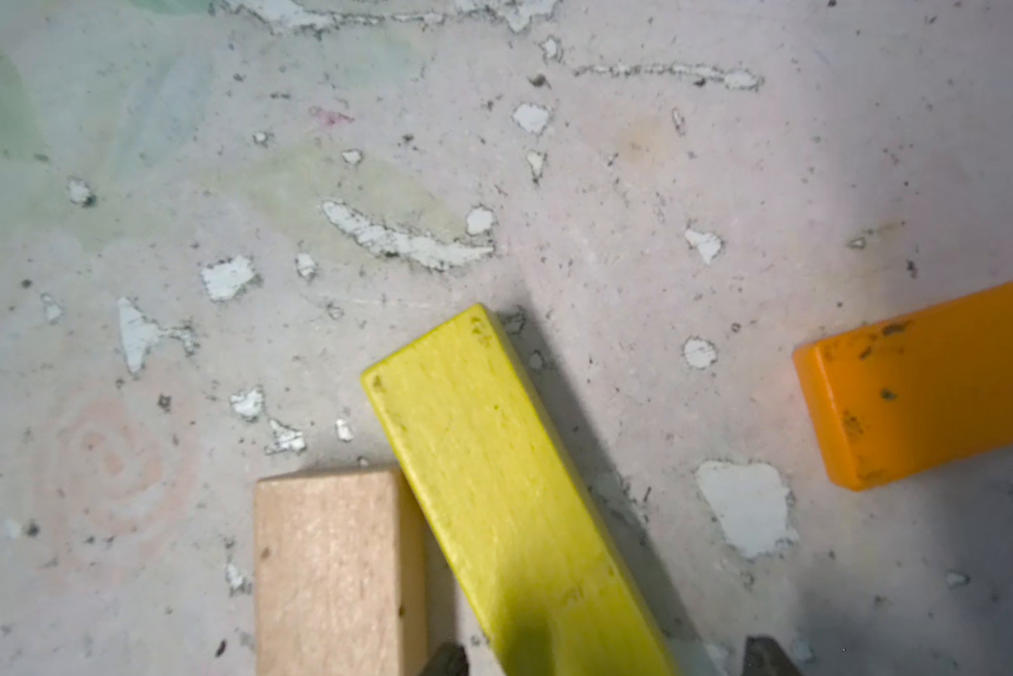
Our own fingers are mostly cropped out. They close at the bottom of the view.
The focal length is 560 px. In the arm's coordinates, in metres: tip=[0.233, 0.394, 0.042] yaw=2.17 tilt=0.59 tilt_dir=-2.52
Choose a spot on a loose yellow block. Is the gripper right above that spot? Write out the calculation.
Loose yellow block: pixel (529, 546)
Going straight down, the gripper lands at: (595, 638)
Gap right in the picture ≈ -0.014 m
Gap up in the picture ≈ 0.015 m
Picture right, in the arm's axes = (cos(yaw), sin(yaw)) = (cos(2.17), sin(2.17)) = (-0.564, 0.826)
Picture up, in the arm's axes = (-sin(yaw), cos(yaw)) = (-0.826, -0.564)
Move = gap right × picture right + gap up × picture up = -0.014 × (-0.564, 0.826) + 0.015 × (-0.826, -0.564) = (-0.004, -0.020) m
Goal = tip + move = (0.233, 0.394) + (-0.004, -0.020) = (0.229, 0.374) m
Length of the move = √((-0.004)² + (-0.020)²) = 0.02040 m
Lined up (within 0.02 m)? 0.02040 ≥ 0.02, so no
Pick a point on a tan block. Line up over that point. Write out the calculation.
Tan block: pixel (328, 624)
Going straight down, the gripper lands at: (595, 638)
Gap right in the picture ≈ -0.054 m
Gap up in the picture ≈ 0.001 m
Picture right, in the arm's axes = (cos(yaw), sin(yaw)) = (cos(2.17), sin(2.17)) = (-0.564, 0.826)
Picture up, in the arm's axes = (-sin(yaw), cos(yaw)) = (-0.826, -0.564)
Move = gap right × picture right + gap up × picture up = -0.054 × (-0.564, 0.826) + 0.001 × (-0.826, -0.564) = (0.030, -0.045) m
Goal = tip + move = (0.233, 0.394) + (0.030, -0.045) = (0.263, 0.349) m
Length of the move = √(0.030² + (-0.045)²) = 0.054 m
Already lined up (within 0.02 m)? 0.054 ≥ 0.02, so no
